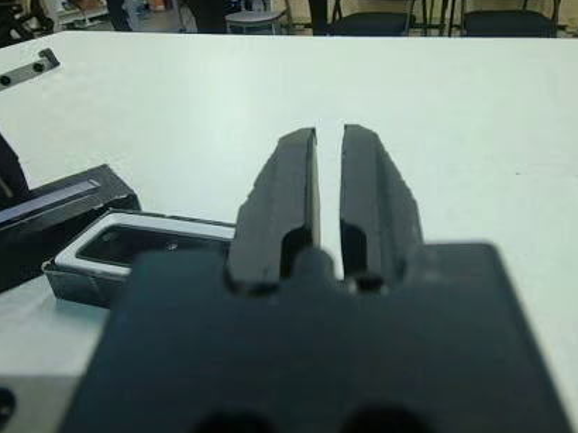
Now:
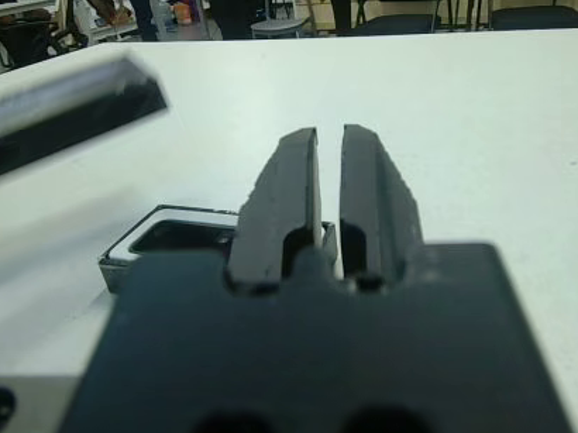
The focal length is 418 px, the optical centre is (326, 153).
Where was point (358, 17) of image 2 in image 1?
[334, 13]
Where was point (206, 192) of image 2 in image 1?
[162, 194]
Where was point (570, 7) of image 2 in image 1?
[539, 13]
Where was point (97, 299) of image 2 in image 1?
[43, 304]
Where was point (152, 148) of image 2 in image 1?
[110, 146]
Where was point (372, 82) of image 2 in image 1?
[338, 84]
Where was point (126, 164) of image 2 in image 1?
[81, 162]
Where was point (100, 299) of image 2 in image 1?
[45, 304]
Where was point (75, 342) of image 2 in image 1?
[17, 348]
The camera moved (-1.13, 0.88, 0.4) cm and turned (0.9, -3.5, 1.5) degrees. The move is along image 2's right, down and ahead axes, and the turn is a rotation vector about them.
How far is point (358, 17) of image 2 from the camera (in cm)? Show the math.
Same point in image 1: (334, 13)
Lens distortion: small
With the camera's turn undone = (334, 13) rotated by (-0.9, 3.5, -1.5) degrees = (356, 19)
Disparity in x = 356 - 358 = -2 px, too small to triangulate
Depth: about 257.7 cm
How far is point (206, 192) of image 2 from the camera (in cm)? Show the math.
Same point in image 1: (162, 194)
Lens distortion: small
With the camera's turn undone = (162, 194) rotated by (-0.9, 3.5, -1.5) degrees = (192, 204)
Disparity in x = 192 - 206 = -14 px
Pixels from centre = 192 - 326 = -134 px
Depth = (focal length * move right - pixels from centre * move ahead) / disparity = (418 * (-1.13) - (-134) * 0.4) / (-14) = (-472.34 - (-53.6)) / (-14) = -418.74 / (-14) = 29.9 cm
